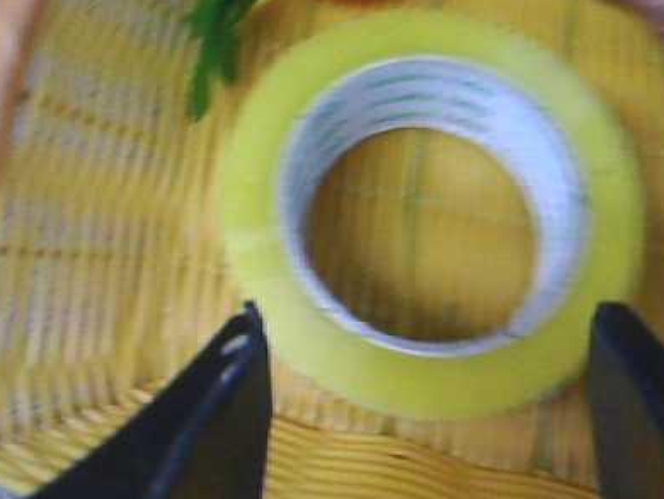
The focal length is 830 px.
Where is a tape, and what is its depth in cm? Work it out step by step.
Position in the image: (383, 72)
Opposite edges: (338, 393), (517, 37)
Span in the image = √((517 - 338)² + (393 - 37)²) = 398 px
Actual span ≈ 10.8 cm
Distance from the camera = focal length × actual span / span in the image = 830 × 10.8 / 398 = 22.5 cm
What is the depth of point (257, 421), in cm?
10.3
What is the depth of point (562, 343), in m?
0.21
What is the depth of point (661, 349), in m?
0.10
